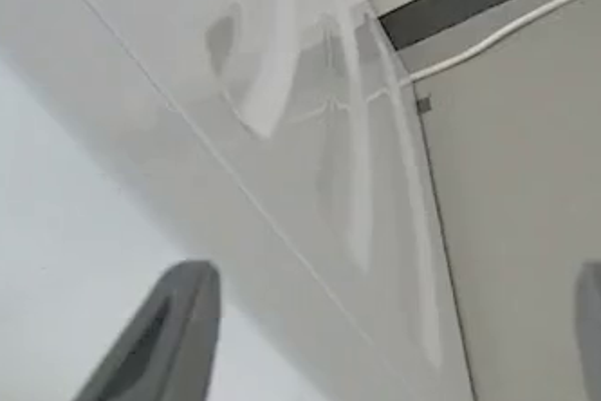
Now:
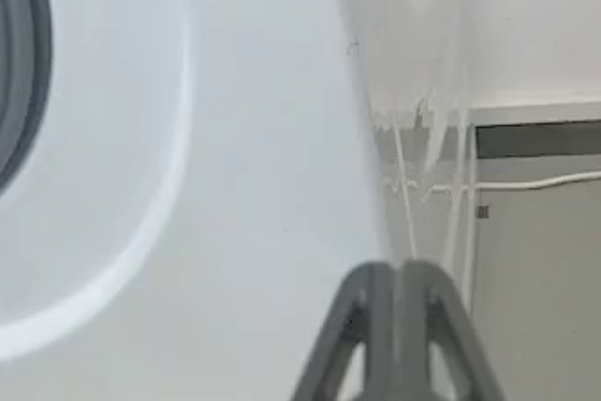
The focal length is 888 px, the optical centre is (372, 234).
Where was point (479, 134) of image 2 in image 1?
[384, 25]
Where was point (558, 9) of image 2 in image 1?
out of view
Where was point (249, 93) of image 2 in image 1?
out of view
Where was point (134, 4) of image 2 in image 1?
out of view
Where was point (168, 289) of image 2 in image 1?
out of view
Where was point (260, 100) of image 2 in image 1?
out of view
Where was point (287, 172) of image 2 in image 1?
out of view
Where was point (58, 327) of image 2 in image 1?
out of view
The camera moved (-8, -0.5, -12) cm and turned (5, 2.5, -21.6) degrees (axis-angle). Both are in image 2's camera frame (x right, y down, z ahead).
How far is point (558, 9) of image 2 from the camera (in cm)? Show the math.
Same point in image 1: out of view, so can't triangulate
Depth by eye: about 86.7 cm
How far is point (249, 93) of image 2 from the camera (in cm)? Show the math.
Same point in image 1: out of view, so can't triangulate
Depth by eye: about 36.0 cm
